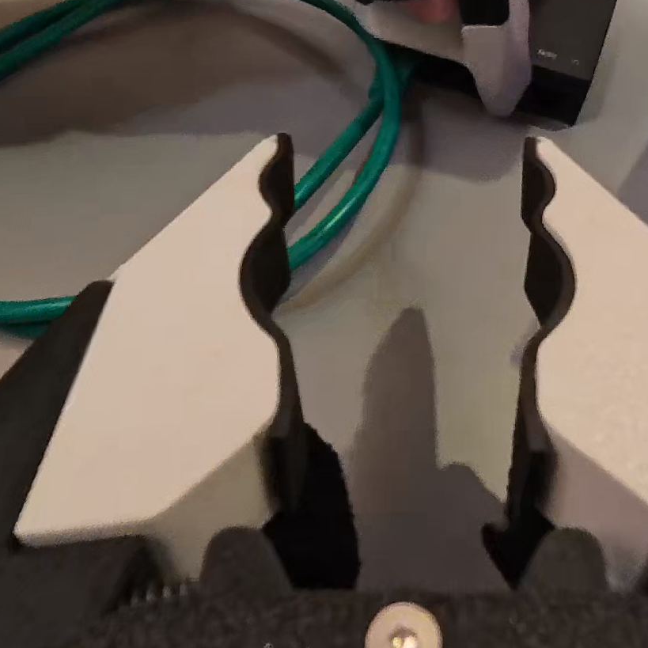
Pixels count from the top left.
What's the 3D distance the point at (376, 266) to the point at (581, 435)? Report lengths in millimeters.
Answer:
141
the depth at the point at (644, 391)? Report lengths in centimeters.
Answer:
7.3
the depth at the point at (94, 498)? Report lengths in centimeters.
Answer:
7.3
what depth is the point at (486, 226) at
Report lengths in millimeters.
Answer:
211
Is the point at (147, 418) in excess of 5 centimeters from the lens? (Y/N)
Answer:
Y.
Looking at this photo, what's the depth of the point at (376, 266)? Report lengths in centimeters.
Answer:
20.7
